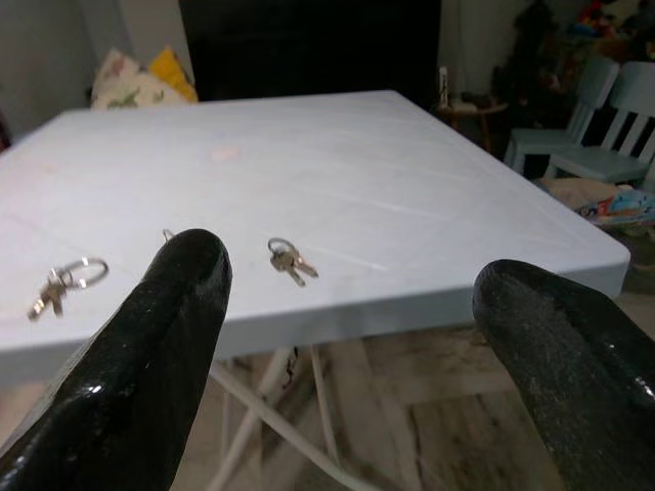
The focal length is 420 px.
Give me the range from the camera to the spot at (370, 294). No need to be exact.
The spot at (370, 294) sits about 0.36 m away.
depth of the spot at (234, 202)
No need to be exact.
Approximately 0.52 m.
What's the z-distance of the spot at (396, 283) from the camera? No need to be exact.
About 0.37 m from the camera.
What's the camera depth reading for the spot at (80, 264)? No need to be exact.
0.42 m or so.
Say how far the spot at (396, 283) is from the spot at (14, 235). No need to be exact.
It's about 0.44 m.
